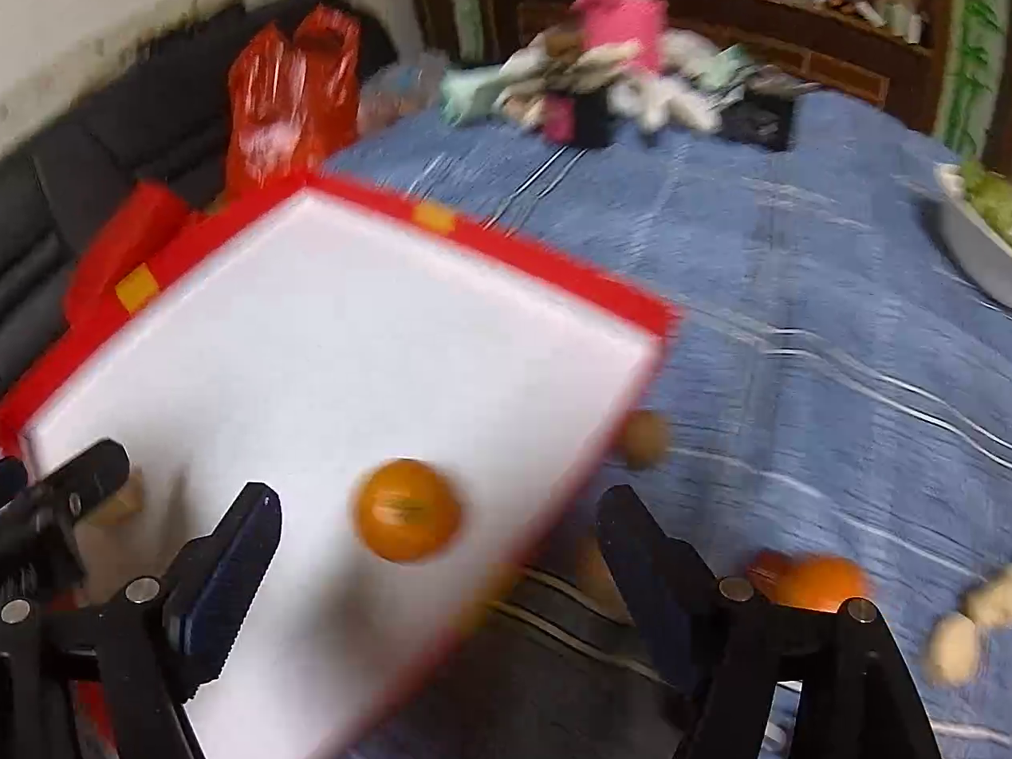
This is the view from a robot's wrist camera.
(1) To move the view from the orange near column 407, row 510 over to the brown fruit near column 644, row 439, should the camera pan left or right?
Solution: right
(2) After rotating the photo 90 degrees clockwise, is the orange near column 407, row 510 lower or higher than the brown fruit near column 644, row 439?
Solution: higher
